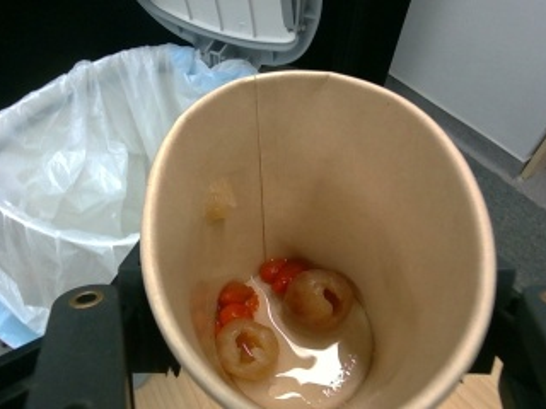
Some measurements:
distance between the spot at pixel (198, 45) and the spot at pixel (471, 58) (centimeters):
146
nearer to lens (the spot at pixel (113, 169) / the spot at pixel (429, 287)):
spot at pixel (429, 287)
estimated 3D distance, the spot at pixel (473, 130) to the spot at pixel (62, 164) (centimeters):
163
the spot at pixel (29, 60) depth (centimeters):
104
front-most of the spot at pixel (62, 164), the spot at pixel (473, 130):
spot at pixel (62, 164)
